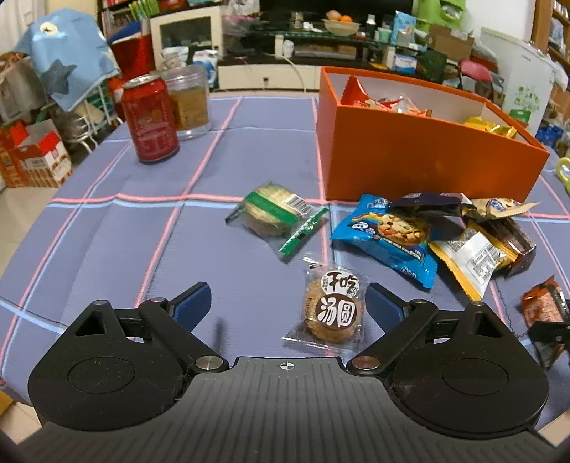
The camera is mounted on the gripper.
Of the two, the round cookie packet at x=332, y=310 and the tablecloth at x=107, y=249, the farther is the tablecloth.
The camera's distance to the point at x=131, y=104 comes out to 10.1 inches.
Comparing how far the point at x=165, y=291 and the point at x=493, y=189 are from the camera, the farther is the point at x=493, y=189.
